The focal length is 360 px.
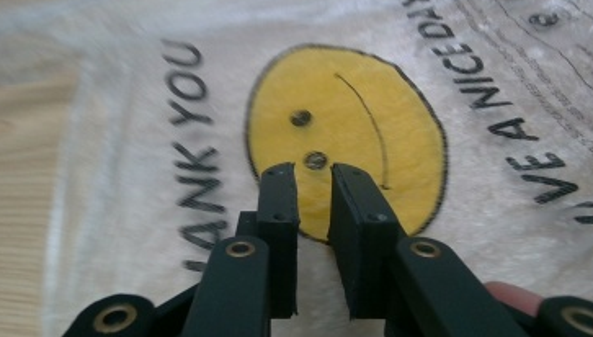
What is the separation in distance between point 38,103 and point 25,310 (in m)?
0.099

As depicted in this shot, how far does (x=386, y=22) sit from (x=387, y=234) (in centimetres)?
13.1

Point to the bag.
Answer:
(183, 49)

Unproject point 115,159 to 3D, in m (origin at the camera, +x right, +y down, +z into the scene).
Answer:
(-0.072, -0.004, 0.139)

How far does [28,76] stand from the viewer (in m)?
0.174

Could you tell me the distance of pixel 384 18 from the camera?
173 millimetres

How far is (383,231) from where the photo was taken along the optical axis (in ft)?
0.238

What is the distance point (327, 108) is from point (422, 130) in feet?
0.119

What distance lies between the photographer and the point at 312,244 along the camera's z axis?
96 millimetres

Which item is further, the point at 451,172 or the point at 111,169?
the point at 111,169

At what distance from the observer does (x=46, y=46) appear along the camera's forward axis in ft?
0.611

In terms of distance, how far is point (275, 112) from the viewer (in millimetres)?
141

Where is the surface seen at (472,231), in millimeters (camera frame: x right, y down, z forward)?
(46, 17, 94)

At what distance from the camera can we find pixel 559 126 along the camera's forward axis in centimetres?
13.3

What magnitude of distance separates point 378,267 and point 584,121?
0.365ft

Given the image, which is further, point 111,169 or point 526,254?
point 111,169

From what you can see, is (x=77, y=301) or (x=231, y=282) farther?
(x=77, y=301)

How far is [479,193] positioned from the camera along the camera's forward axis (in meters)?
0.100
